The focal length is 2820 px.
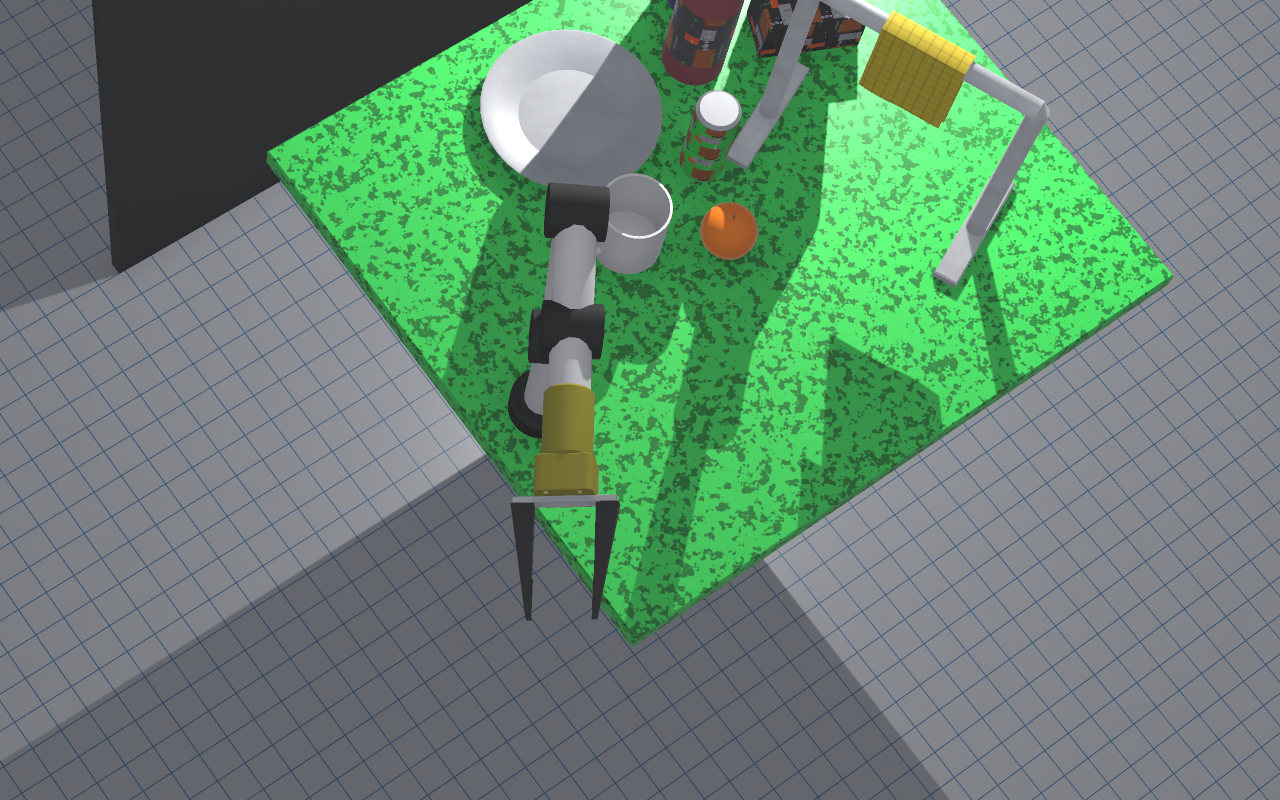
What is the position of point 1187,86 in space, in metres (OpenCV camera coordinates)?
(0.887, -0.508, 4.566)

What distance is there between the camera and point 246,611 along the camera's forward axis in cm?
399.9

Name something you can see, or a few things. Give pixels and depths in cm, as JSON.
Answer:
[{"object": "plate", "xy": [571, 108], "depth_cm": 333.0}, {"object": "mug", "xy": [635, 223], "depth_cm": 328.1}]

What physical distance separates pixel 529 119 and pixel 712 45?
23.2 cm

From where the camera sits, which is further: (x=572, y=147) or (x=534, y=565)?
(x=534, y=565)

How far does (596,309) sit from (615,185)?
0.37 meters

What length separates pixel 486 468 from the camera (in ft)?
13.57

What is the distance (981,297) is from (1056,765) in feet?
3.36

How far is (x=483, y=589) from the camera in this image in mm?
4061

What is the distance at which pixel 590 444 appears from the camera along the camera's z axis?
2824 millimetres

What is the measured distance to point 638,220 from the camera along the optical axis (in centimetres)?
328.3

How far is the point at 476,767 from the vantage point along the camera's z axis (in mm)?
3955

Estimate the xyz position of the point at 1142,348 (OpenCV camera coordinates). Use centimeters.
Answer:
(77.9, -8.0, 436.4)

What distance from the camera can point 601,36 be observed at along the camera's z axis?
335.6 cm

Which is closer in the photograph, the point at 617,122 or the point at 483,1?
the point at 617,122

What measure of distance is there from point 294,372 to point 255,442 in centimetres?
12.5

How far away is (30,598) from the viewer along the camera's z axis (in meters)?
3.96
